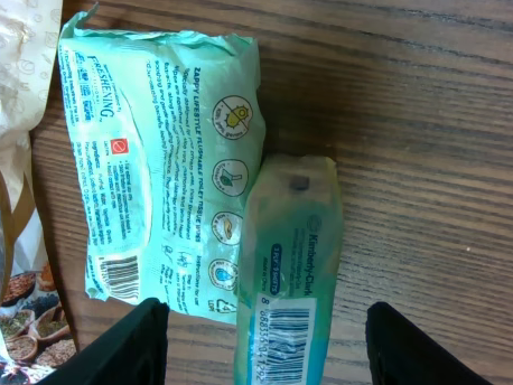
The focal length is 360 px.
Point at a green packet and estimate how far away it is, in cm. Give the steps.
Location: (292, 231)
Edges: (240, 269), (336, 277)
Apparent span = √((336 - 240)² + (277 - 269)²) = 96 px
Actual span ≈ 2.6 cm
Distance = focal length × actual span / apparent span = 360 × 2.6 / 96 = 9.8 cm
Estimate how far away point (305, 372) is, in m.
0.104
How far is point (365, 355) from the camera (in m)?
0.160
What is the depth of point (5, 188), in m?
0.151
